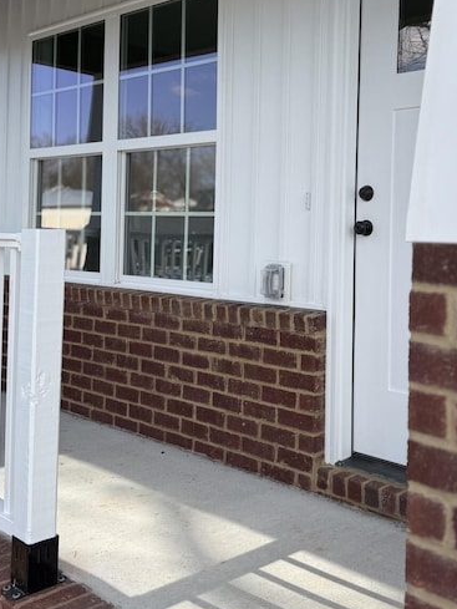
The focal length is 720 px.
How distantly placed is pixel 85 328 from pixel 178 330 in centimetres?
86

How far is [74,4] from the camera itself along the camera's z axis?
15.1ft

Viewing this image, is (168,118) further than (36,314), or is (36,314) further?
(168,118)

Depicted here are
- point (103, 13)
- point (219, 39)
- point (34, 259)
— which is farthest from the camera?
point (103, 13)

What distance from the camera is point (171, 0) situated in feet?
12.9

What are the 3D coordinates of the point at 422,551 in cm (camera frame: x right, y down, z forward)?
(34, 42, 129)

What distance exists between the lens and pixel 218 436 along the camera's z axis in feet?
11.7

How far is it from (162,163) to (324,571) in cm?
245

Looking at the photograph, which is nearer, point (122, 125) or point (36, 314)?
point (36, 314)

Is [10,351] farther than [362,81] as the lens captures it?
No

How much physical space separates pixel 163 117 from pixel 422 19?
1.71m

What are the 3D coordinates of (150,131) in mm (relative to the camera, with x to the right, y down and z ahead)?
(-458, -1008, 4174)

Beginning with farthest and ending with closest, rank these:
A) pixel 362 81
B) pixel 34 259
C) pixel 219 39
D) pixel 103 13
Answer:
pixel 103 13 → pixel 219 39 → pixel 362 81 → pixel 34 259

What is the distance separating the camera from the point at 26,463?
2.25 meters

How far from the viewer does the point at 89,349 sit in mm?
4375

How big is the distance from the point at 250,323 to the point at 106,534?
3.63 feet

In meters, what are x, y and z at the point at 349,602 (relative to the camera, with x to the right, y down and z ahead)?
(0.37, 0.89, 2.28)

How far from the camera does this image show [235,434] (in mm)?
3486

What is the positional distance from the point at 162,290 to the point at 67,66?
183cm

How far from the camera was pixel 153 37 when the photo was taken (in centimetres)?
411

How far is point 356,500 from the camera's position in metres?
2.98

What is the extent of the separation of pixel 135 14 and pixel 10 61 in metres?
1.46

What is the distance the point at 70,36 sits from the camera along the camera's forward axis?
4.76m
